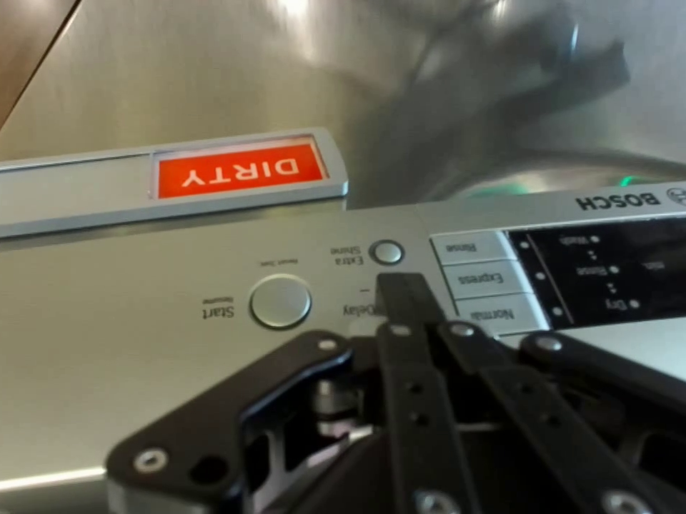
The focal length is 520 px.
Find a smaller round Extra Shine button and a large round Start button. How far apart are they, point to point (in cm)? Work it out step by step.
Smaller round Extra Shine button: pixel (386, 253), depth ≈ 19.6 cm
Large round Start button: pixel (279, 300), depth ≈ 18.3 cm
Offset across the image ≈ 4.3 cm
Depth offset = 19.6 - 18.3 = 1.3 cm
Distance = √(offset across the image² + depth offset²) = √(4.3² + 1.3²) = 4.5 cm
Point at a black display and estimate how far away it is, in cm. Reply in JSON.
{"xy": [642, 272], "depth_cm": 19.2}
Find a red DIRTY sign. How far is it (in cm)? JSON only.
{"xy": [241, 169], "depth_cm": 24.7}
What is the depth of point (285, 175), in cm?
24.3
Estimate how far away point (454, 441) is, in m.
0.083
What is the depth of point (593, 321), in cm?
17.8
